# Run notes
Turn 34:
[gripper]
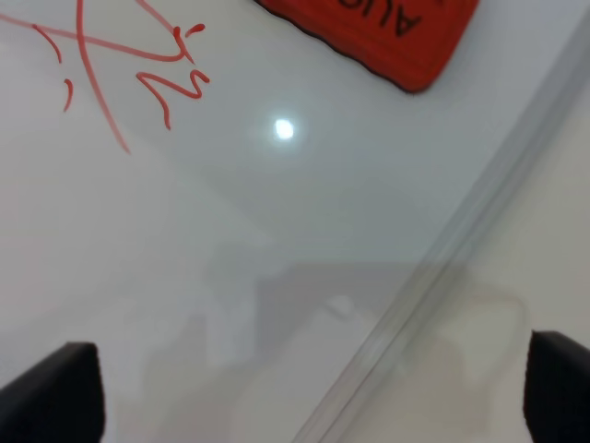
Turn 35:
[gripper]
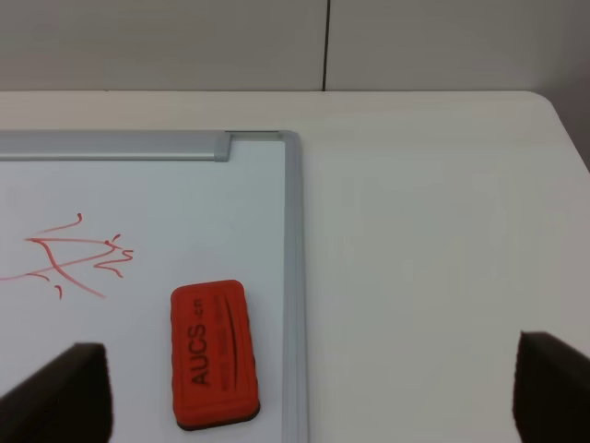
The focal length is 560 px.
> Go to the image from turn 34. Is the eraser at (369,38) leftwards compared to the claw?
No.
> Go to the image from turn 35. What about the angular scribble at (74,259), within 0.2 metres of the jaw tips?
No.
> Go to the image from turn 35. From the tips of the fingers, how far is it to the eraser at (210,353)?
Measured at the fingertips, my distance to the eraser at (210,353) is 0.273 metres.
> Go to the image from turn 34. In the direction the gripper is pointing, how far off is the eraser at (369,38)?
Along the gripper's pointing direction, the eraser at (369,38) lies ahead of the fingertips by 0.169 metres.
